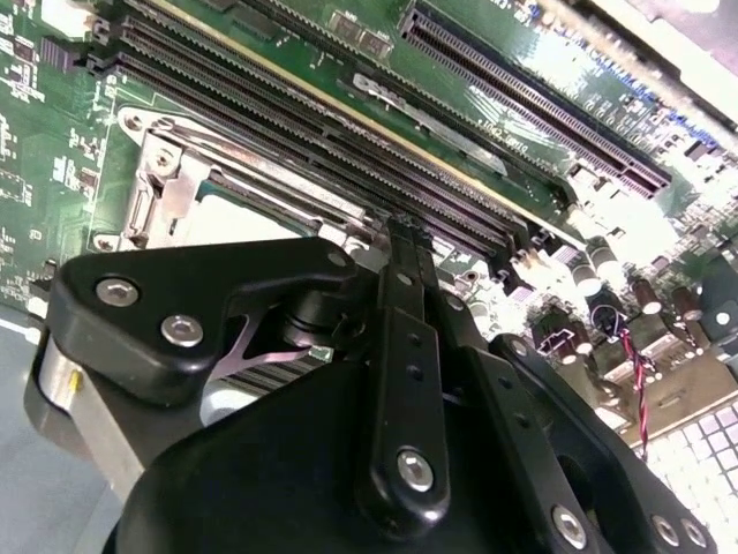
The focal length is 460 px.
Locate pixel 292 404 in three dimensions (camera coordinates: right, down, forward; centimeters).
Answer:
(-1.2, 2.0, 7.2)

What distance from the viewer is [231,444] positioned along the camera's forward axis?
61 millimetres

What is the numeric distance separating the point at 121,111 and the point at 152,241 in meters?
0.046

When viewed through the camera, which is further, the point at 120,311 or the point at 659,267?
the point at 659,267

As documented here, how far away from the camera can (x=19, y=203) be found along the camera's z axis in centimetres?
16.5

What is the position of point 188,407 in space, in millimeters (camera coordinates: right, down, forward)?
(-28, 21, 72)

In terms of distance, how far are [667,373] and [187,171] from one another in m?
0.189

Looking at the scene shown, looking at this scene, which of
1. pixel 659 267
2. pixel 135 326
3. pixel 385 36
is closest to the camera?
pixel 135 326

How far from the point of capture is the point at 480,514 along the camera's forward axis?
0.068 metres

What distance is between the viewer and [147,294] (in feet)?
0.245

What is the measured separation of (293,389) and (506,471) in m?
0.036

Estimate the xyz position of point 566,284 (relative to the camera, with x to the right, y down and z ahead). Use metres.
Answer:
(0.075, 0.004, 0.172)

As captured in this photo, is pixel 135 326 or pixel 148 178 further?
pixel 148 178

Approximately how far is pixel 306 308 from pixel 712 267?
0.148 m

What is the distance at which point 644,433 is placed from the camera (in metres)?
0.155

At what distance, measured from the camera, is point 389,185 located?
15.0 centimetres

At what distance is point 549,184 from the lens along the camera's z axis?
0.139 meters

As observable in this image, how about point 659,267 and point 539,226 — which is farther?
point 659,267

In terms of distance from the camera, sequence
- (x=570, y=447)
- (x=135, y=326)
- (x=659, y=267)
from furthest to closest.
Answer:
(x=659, y=267) > (x=570, y=447) > (x=135, y=326)

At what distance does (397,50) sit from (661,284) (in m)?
0.128

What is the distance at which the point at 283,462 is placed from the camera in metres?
0.062

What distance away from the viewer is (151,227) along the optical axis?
0.525ft

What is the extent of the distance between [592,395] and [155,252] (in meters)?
0.167
